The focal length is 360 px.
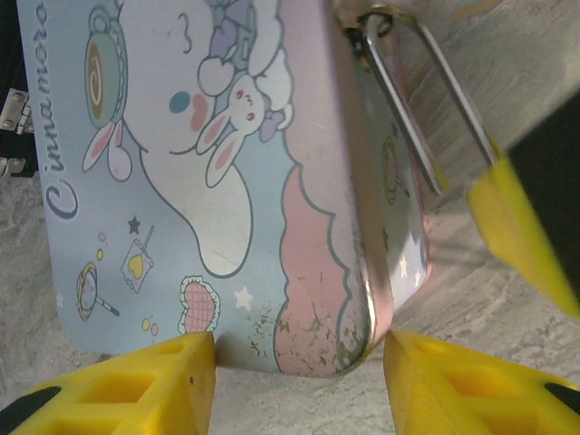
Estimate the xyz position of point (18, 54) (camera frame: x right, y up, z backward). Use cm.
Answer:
(-15.9, 9.4, -20.3)

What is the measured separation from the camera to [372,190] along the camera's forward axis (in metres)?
0.082

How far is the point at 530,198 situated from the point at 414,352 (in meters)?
0.038

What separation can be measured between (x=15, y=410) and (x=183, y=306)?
0.044 meters

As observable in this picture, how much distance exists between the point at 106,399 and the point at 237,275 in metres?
0.037

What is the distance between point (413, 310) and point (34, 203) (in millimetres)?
324

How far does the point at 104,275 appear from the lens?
4.61 inches

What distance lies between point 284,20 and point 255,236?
49 millimetres

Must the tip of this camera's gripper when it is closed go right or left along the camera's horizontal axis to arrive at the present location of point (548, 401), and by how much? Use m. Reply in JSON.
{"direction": "right", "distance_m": 0.041}

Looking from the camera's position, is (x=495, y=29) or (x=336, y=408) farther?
(x=336, y=408)

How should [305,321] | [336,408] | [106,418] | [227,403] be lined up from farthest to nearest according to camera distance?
[227,403] > [336,408] > [305,321] > [106,418]

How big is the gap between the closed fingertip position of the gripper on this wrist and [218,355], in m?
0.021

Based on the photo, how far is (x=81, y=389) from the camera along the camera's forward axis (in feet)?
0.210

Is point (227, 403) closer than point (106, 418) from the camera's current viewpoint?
No

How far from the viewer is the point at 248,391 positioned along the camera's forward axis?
0.612ft

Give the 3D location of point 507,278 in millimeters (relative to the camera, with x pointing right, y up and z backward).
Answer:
(74, -21, -121)

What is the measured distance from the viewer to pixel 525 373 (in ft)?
0.218

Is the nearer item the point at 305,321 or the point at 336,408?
the point at 305,321

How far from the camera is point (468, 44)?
12.4 centimetres

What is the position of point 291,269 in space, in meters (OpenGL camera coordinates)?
(-0.001, -0.012, -0.080)

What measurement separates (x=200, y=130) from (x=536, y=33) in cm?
11.1

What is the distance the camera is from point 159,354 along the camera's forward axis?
77mm

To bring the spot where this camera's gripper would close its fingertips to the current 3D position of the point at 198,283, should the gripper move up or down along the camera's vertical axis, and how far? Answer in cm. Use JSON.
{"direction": "up", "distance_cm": 1.8}

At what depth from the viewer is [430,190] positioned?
13.3 cm

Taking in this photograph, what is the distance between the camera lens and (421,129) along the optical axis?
0.134 m

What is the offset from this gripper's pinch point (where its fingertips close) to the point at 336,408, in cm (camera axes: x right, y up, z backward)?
(1.8, -5.1, -6.6)

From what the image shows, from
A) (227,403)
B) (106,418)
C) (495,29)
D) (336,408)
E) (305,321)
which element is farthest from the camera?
(227,403)
